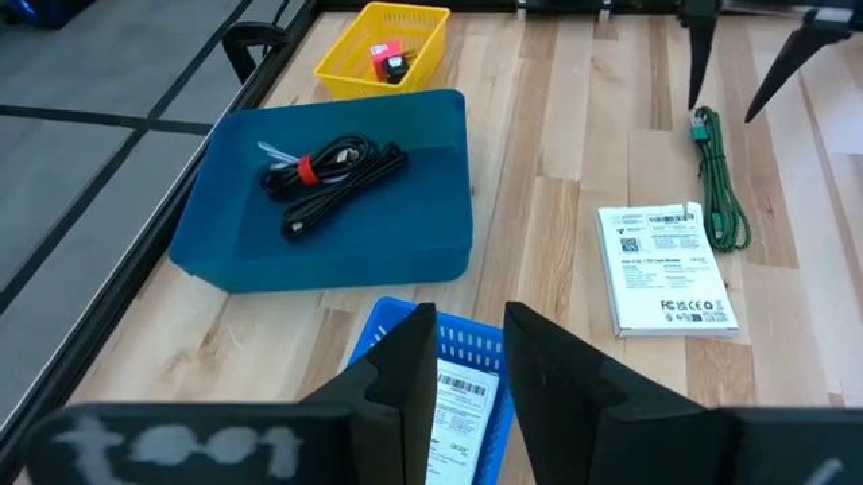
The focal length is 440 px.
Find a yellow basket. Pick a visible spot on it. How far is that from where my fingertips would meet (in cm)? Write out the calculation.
Where the fingertips would meet: at (475, 323), depth ≈ 11.0 cm
Yellow basket: at (409, 24), depth ≈ 57.0 cm
Ahead = object depth - fingertip depth = 57.0 - 11.0 = 46.0 cm
Right of the fingertips ≈ -4.4 cm
Down from the fingertips ≈ -31.1 cm
Total distance = sqrt(ahead^2 + right^2 + down^2) = sqrt(46.0^2 + (-4.4)^2 + (-31.1)^2) = 55.7 cm
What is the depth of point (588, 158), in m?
0.449
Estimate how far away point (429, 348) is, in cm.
8.3
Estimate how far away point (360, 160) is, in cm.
43.3
